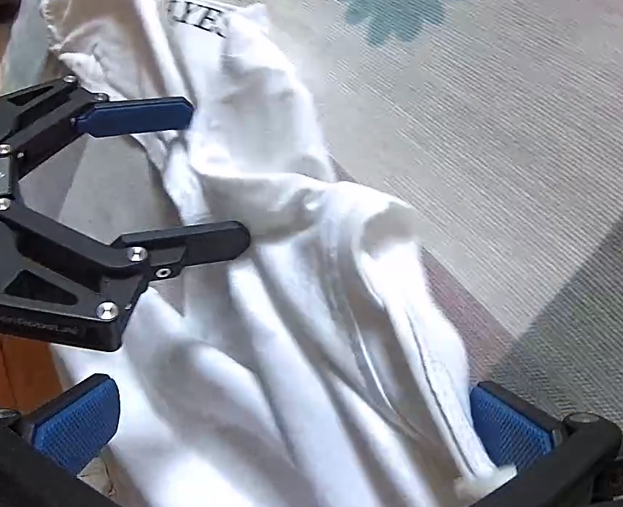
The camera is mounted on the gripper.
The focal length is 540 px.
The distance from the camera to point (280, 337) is 7.4 inches.
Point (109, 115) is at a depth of 9.9 inches.
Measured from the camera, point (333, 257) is 6.7 inches away.
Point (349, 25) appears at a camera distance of 8.7 inches.
